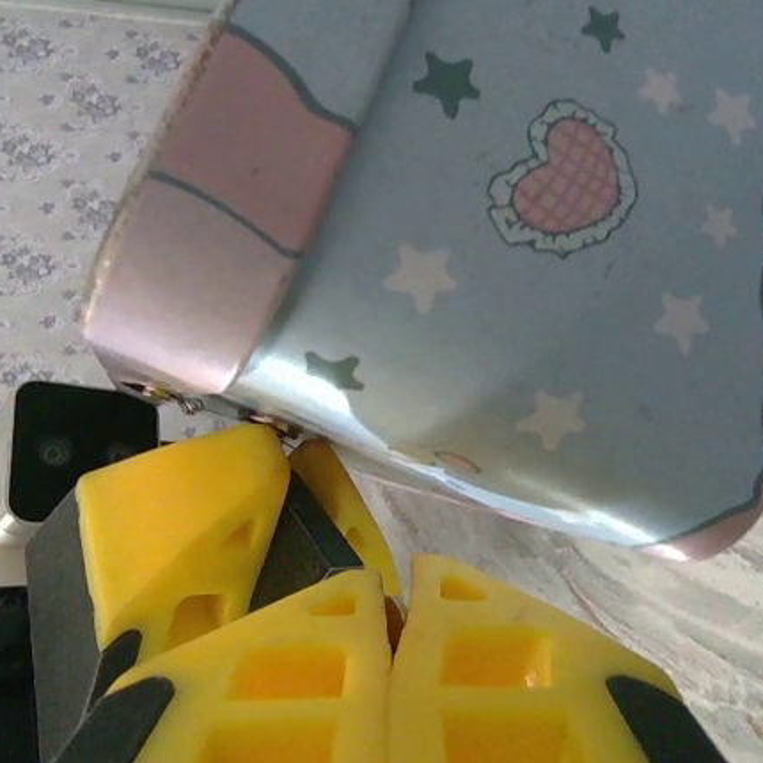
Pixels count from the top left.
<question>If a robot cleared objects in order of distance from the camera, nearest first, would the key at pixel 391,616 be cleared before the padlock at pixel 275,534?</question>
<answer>yes</answer>
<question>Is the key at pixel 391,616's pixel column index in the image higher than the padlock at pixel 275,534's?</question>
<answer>yes</answer>
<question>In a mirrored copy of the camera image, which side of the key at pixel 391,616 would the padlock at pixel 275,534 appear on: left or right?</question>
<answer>right</answer>
